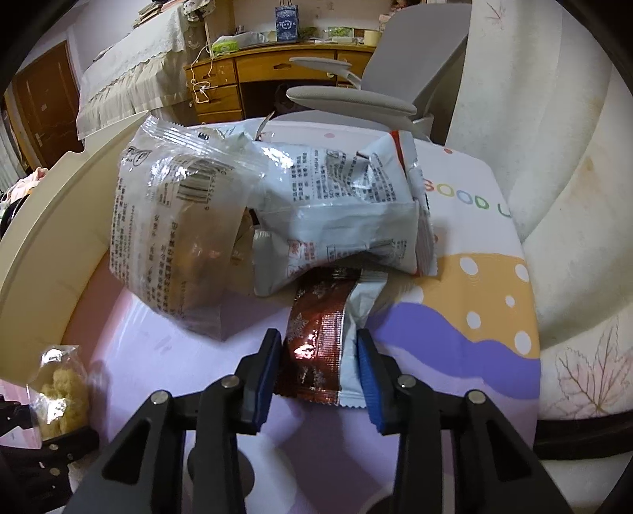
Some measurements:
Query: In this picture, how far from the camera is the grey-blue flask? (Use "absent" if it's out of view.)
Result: absent
